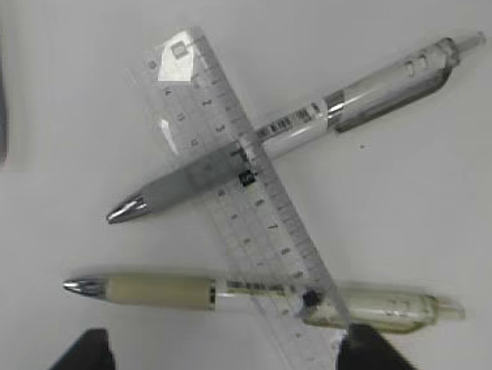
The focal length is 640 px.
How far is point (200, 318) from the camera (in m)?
0.246
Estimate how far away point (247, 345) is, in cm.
24.8
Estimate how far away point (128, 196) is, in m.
0.238
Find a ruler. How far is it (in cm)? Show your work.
Pixel: (201, 117)
Opposite edges: (225, 244), (294, 208)
Apparent size = √((294 - 225)² + (244 - 208)²) = 78 px
True size ≈ 2.9 cm
Depth = focal length · true size / apparent size = 640 · 2.9 / 78 = 23.8 cm
